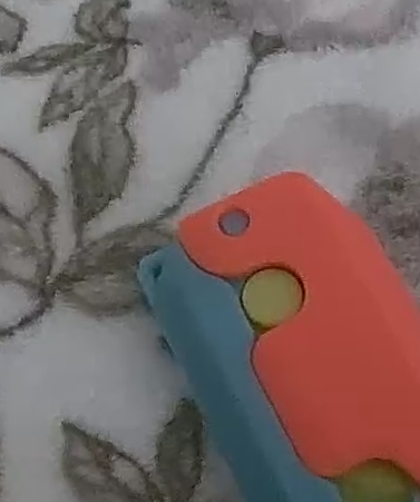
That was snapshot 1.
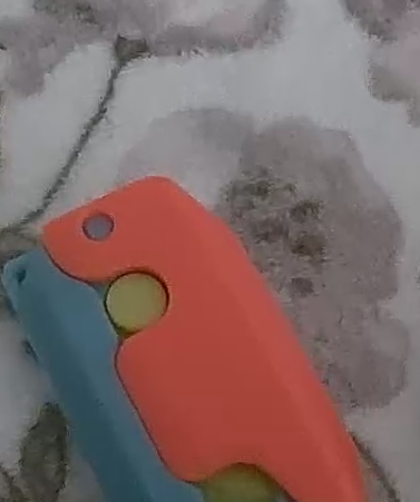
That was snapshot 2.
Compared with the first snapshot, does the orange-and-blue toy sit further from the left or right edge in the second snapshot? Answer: right
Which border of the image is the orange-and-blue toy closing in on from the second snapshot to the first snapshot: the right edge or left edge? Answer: right edge
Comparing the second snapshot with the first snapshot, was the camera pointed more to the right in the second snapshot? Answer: yes
